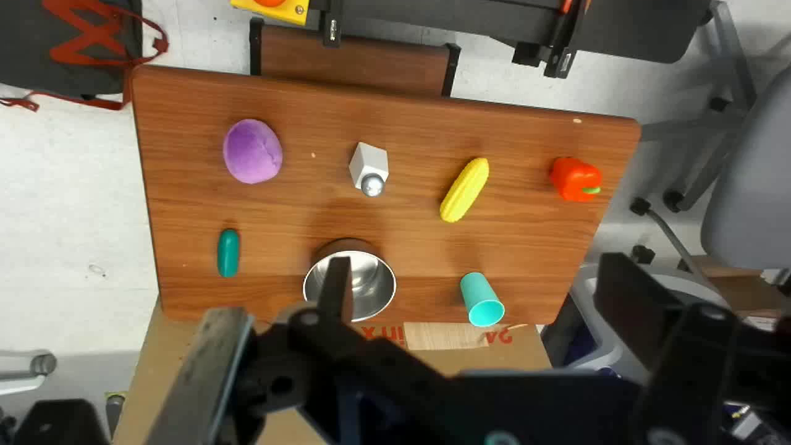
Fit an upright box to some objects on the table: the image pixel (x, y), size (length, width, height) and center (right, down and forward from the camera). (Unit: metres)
- purple plush ball: [252, 152], [0.056, 0.054, 0.058], [-0.150, -0.083, 0.483] m
- white salt shaker: [368, 165], [0.034, 0.033, 0.067], [-0.031, -0.063, 0.512] m
- red toy bell pepper: [575, 180], [0.044, 0.033, 0.064], [0.220, -0.057, 0.561] m
- yellow toy corn: [465, 190], [0.087, 0.030, 0.028], [0.085, -0.043, 0.569] m
- green cylindrical object: [228, 252], [0.064, 0.026, 0.025], [-0.210, 0.036, 0.574] m
- turquoise cup: [484, 308], [0.053, 0.048, 0.063], [0.123, 0.111, 0.658] m

